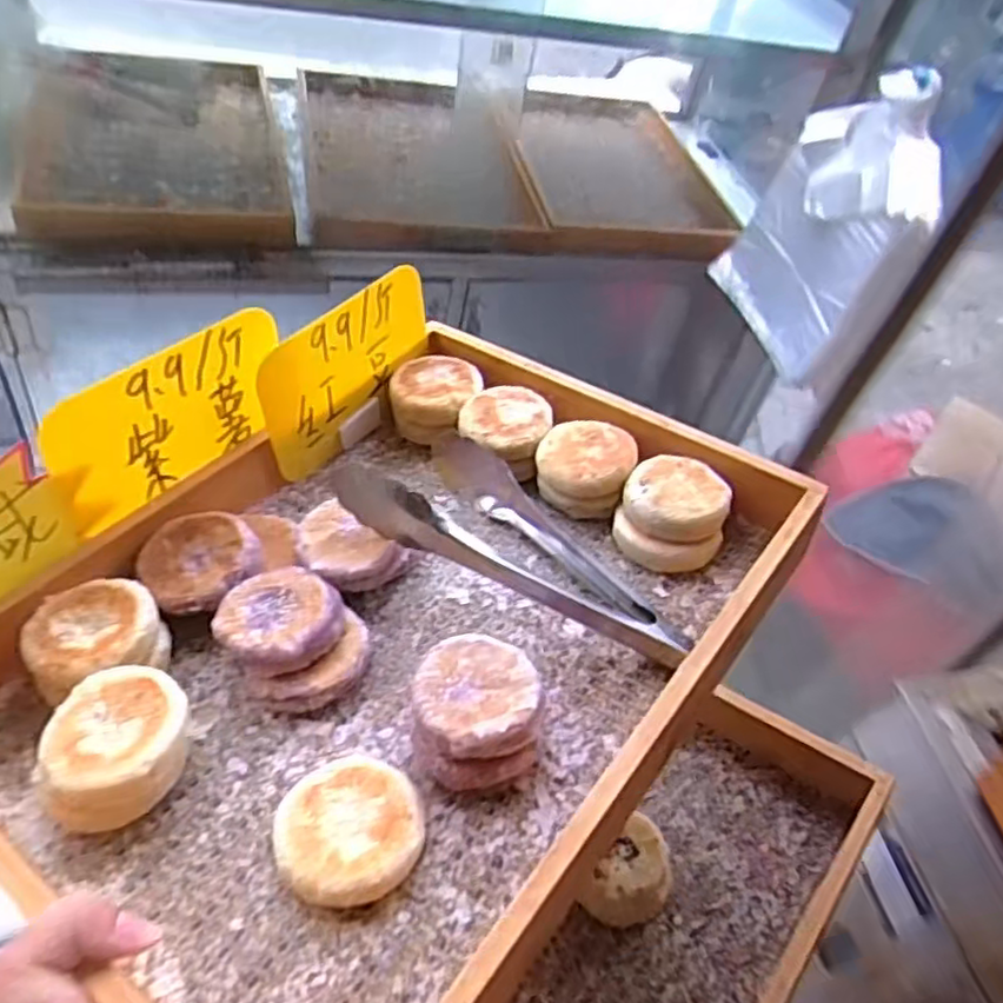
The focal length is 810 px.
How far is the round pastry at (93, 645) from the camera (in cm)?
39.0
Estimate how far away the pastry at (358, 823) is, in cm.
34.4
